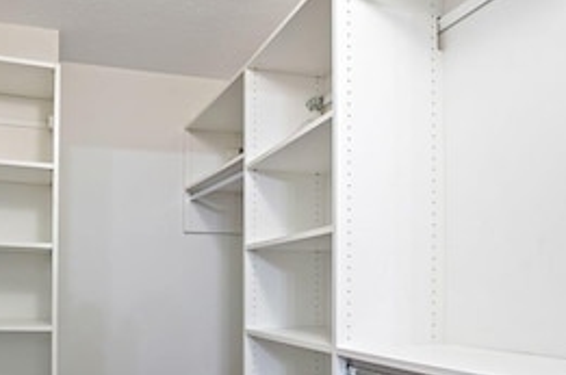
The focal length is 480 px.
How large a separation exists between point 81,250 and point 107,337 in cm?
52

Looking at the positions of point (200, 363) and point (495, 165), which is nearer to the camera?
point (495, 165)

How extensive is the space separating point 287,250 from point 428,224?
0.68m

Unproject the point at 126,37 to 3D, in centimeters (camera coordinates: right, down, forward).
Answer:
(-82, -72, 247)

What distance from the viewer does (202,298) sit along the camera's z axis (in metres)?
2.76

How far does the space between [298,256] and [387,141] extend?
2.59 ft

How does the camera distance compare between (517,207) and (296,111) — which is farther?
(296,111)

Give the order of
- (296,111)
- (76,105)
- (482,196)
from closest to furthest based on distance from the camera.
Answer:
(482,196) < (296,111) < (76,105)

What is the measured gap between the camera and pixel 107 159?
2657mm

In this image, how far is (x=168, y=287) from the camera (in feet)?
8.78

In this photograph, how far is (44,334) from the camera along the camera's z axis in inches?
83.4

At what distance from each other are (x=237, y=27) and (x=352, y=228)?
1448 millimetres

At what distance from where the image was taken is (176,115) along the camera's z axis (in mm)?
2896

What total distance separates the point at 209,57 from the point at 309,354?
1684 millimetres

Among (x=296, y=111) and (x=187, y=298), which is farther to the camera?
(x=187, y=298)

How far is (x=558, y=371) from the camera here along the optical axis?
1041 millimetres

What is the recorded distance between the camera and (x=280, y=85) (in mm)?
2136

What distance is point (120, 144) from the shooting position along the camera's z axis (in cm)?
270

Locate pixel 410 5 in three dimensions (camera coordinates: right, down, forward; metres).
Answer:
(0.34, -0.51, 1.69)

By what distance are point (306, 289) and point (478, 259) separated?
2.71 feet

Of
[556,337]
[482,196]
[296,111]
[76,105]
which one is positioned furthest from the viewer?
[76,105]

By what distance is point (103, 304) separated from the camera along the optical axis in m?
2.49

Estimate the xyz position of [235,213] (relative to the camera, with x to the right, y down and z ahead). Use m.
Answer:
(-0.33, 0.18, 2.95)
